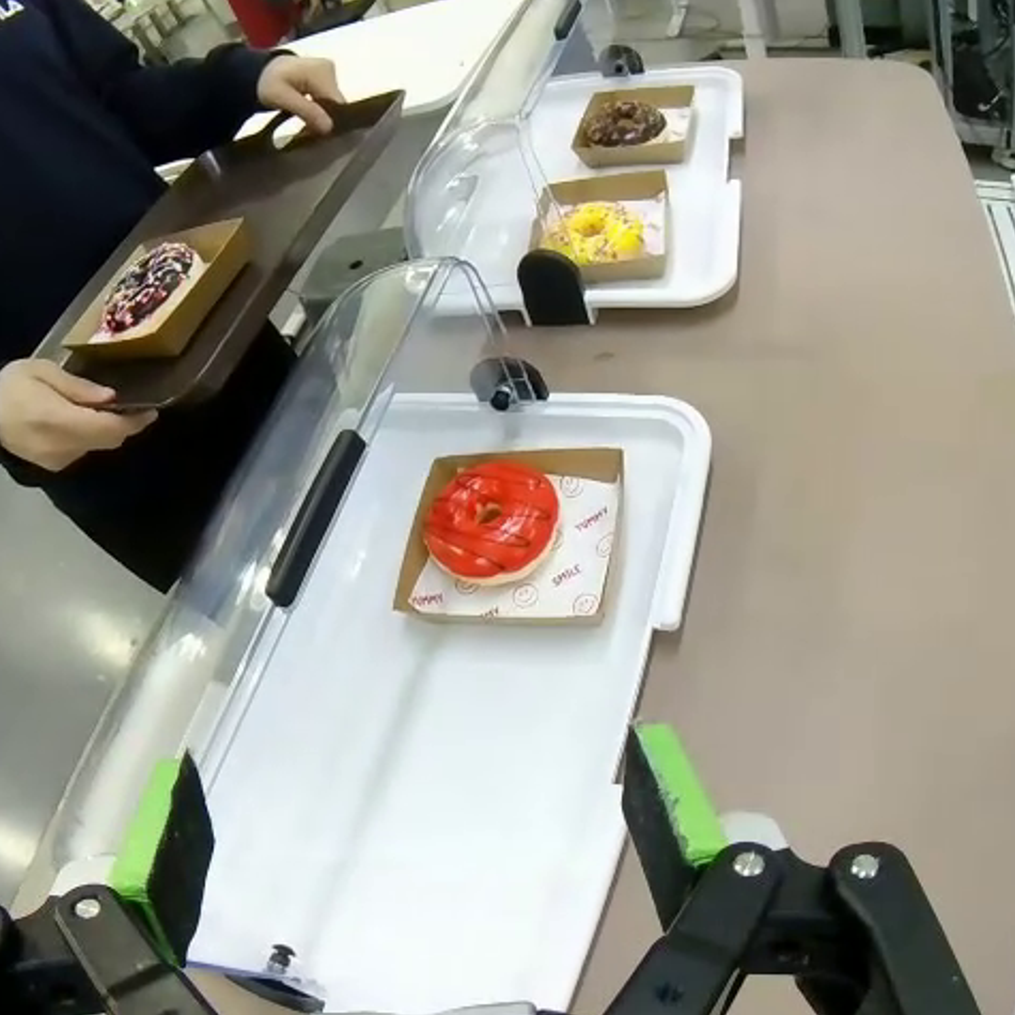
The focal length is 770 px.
- Where should a robot be, right or left of the dark brown tray at (289, 191), to pull it away from the side edge of the picture it's nearest?
- Right.
- If you swept your gaze across the photo from one side edge to the other, which edge, left or right, should you start from to reach the cardboard box at (221, 242) as early as possible?
- Left.
- Cutting the print down the middle and keeping only the left piece, would you still have most of the cardboard box at (221, 242)?
- Yes.
- If a spotlight crossed the photo starting at the right edge, would it light the dark brown tray at (289, 191) before or after lighting the centre?
- After.
